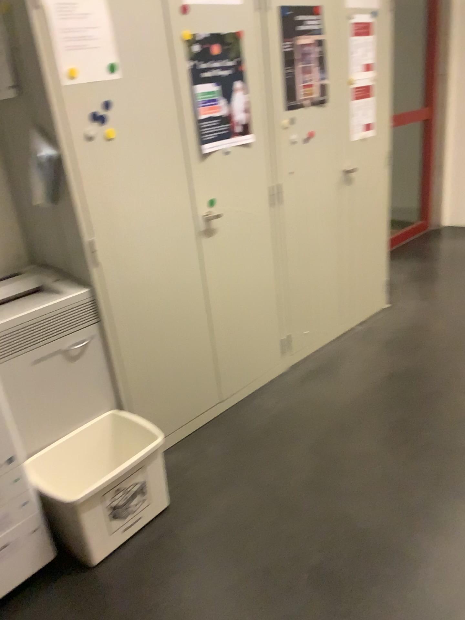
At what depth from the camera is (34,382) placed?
5.79 ft

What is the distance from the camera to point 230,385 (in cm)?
248

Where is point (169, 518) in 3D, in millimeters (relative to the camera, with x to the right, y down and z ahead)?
(-227, 788, 1876)

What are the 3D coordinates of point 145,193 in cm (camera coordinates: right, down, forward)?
(-32, -41, 191)

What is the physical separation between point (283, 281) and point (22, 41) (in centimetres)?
155

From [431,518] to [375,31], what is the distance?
241 cm

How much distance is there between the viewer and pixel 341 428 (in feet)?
7.36

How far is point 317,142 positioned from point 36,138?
55.5 inches

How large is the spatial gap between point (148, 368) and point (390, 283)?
220 cm

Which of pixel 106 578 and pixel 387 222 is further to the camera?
pixel 387 222

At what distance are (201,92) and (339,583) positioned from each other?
178cm

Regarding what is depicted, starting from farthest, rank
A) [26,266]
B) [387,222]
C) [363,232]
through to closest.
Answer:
[387,222]
[363,232]
[26,266]

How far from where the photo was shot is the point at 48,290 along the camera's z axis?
1.87 meters

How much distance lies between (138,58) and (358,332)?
1991 millimetres

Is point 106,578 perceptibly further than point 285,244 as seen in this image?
No

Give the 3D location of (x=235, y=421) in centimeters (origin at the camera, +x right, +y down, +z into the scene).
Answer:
(2, 55, 238)

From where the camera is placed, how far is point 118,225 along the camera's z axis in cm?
186

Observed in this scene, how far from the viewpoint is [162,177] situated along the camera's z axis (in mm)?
1951

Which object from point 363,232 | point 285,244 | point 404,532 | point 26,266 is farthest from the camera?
point 363,232

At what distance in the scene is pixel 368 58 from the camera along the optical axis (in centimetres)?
273

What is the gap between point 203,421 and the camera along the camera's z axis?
238cm

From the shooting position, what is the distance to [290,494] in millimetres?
1916

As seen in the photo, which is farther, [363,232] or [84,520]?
[363,232]
